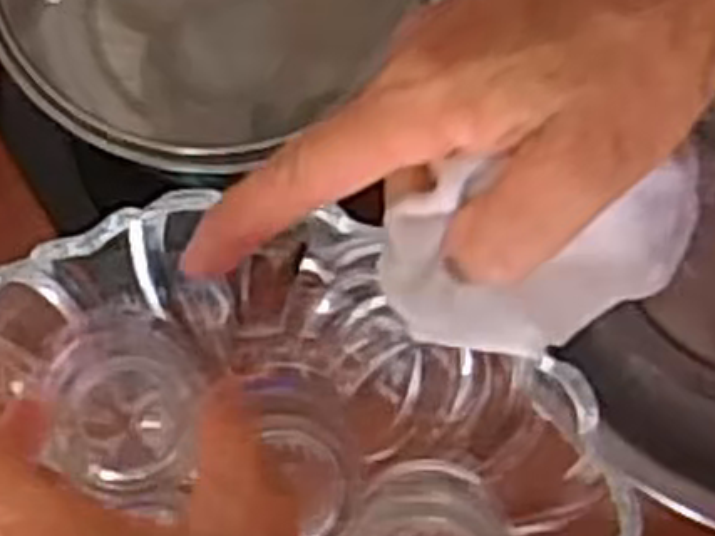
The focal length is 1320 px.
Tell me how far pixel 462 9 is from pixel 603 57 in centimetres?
3.5

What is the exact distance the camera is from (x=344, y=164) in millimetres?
317

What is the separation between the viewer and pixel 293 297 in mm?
442

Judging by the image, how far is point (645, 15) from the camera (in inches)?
11.53

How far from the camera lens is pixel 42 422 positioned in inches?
14.51

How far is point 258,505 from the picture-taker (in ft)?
1.02

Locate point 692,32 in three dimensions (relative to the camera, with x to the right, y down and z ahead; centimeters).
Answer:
(7.4, -5.2, 29.5)

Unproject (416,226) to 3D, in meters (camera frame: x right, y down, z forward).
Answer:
(0.014, -0.010, 0.326)

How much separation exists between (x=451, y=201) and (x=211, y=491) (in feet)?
0.30

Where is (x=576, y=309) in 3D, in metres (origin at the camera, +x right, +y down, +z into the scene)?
(0.056, 0.011, 0.339)

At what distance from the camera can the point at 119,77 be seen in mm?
484

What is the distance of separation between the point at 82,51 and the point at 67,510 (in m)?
0.24

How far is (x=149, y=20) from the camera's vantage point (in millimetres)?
499

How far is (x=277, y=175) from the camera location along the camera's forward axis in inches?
12.70

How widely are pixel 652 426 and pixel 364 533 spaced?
0.13 meters

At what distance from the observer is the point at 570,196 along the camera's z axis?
301mm
